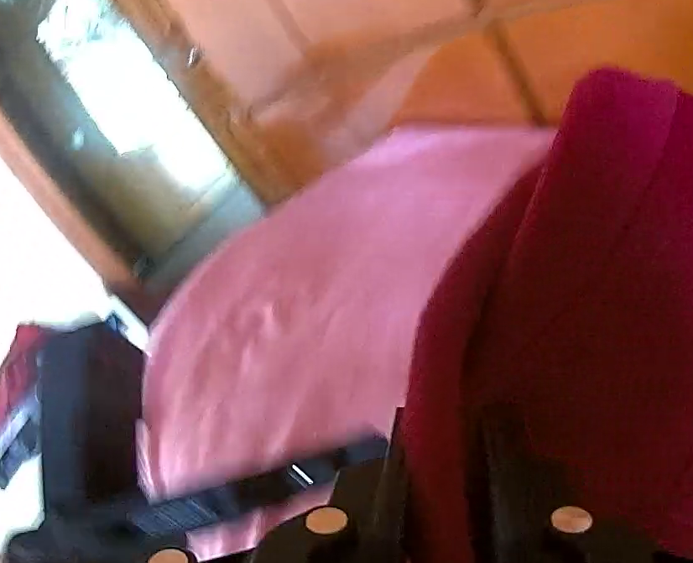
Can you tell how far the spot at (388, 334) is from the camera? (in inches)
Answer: 14.1 inches
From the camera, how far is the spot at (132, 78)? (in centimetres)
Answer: 280.4 centimetres
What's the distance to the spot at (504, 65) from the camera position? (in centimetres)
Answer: 53.3 centimetres
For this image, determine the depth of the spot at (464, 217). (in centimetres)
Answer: 44.4 centimetres
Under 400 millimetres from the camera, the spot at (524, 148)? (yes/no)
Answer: no
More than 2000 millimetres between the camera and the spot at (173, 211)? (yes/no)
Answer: yes
